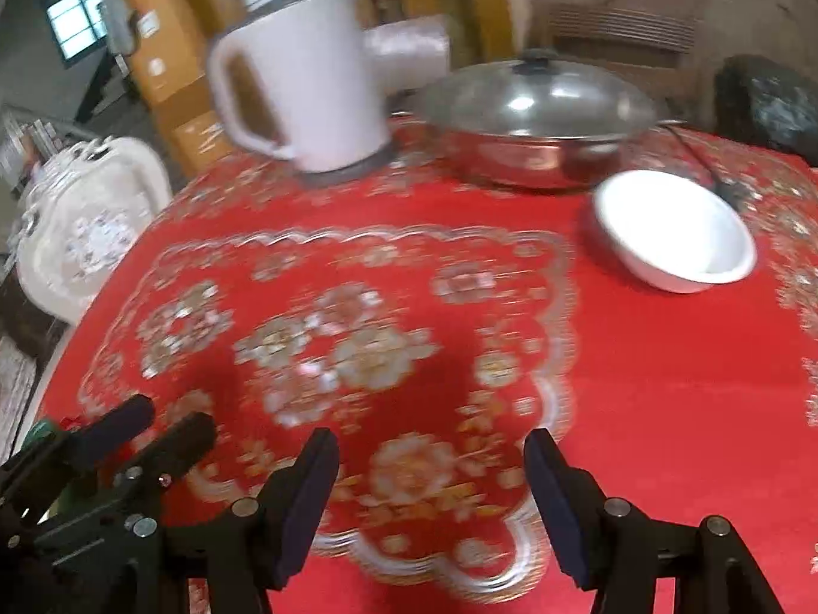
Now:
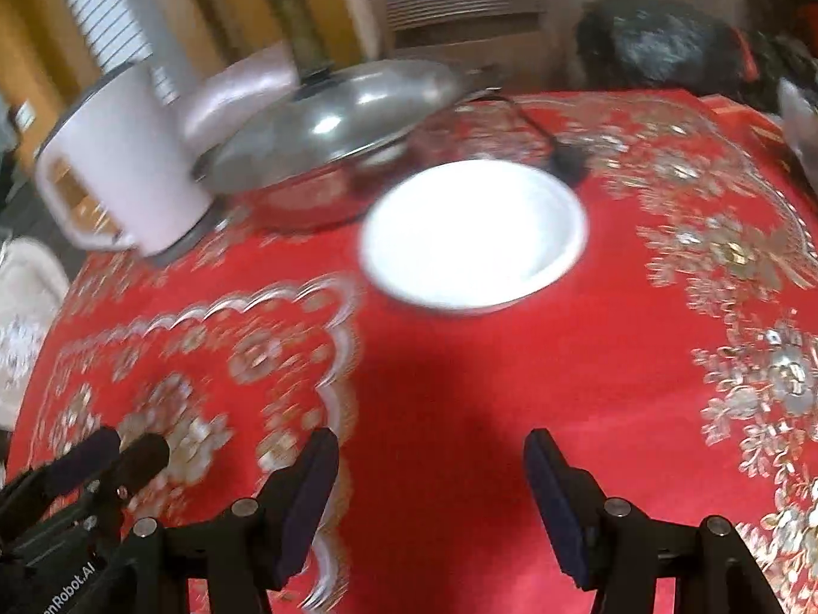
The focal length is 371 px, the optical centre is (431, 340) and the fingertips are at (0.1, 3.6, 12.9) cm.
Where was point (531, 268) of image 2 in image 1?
[706, 268]
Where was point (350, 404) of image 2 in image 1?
[572, 339]
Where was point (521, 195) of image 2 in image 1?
[703, 213]
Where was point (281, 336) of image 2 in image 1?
[492, 271]
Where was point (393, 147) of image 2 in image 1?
[610, 145]
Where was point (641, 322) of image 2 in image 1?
[771, 329]
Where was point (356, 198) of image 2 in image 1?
[562, 175]
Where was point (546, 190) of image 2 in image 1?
[723, 215]
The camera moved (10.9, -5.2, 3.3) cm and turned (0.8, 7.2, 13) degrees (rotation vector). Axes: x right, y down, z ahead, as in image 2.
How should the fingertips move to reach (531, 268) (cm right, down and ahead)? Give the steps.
Match in image 1: (706, 268)
Lens distortion: too large to triangulate
Depth ≈ 22.6 cm
Right of the camera ≈ 6.4 cm
Down from the camera ≈ -4.6 cm
Offset = (right, down, depth) − fingertips = (6.4, -4.6, 22.6) − (0.1, 3.6, 12.9) = (6.3, -8.2, 9.7) cm
Between the fingers? no
